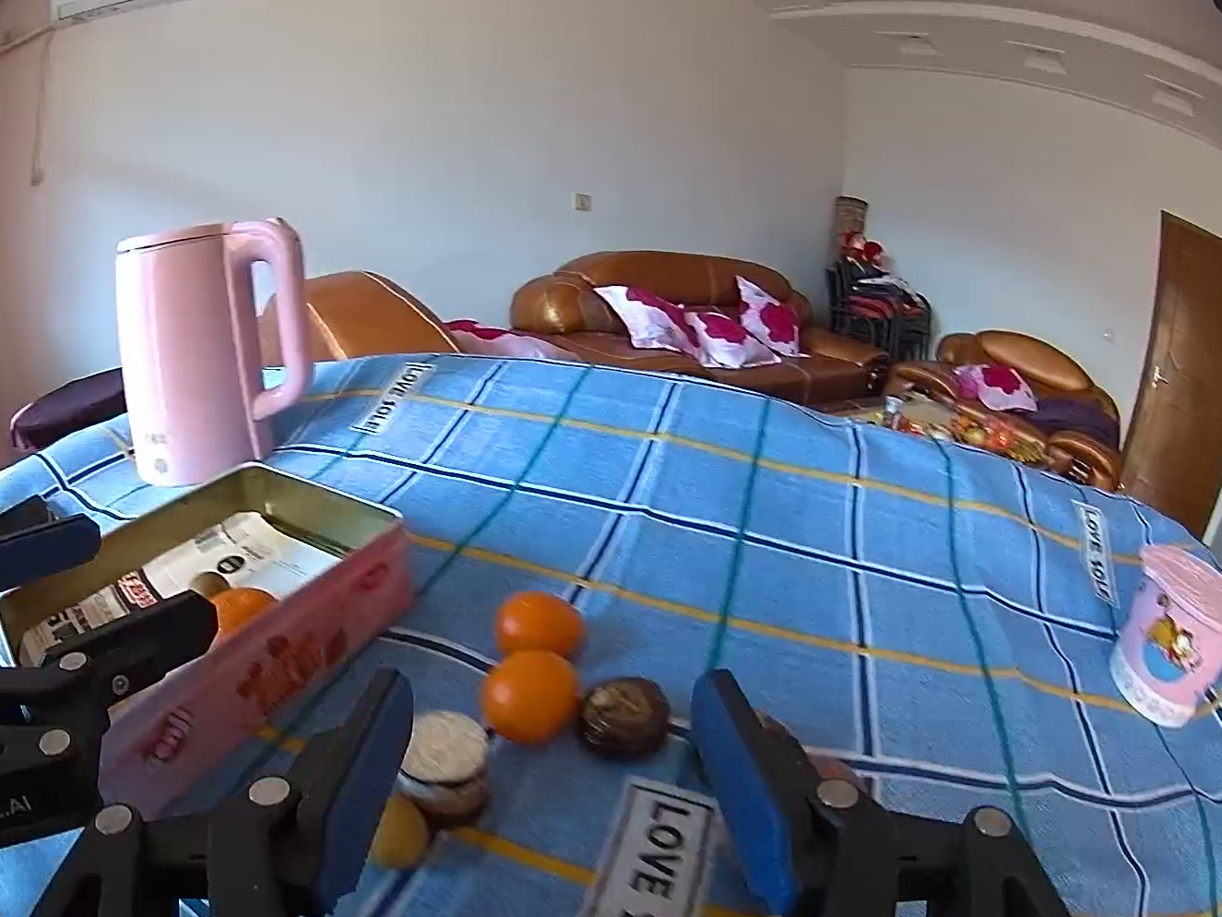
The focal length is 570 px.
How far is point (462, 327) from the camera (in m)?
1.910
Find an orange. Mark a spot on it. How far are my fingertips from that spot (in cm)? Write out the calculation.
Where the fingertips would meet: pixel (553, 687), depth ~ 12.9 cm
Orange: pixel (529, 694), depth ~ 20.3 cm
Ahead = object depth - fingertip depth = 20.3 - 12.9 = 7.4 cm
Right of the fingertips ~ -0.8 cm
Down from the fingertips ~ 2.3 cm
Distance = sqrt(ahead**2 + right**2 + down**2) = sqrt(7.4**2 + (-0.8)**2 + 2.3**2) = 7.8 cm
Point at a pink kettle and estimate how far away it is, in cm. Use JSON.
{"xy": [185, 298], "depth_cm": 34.7}
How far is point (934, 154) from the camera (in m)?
2.687
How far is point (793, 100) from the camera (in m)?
2.828
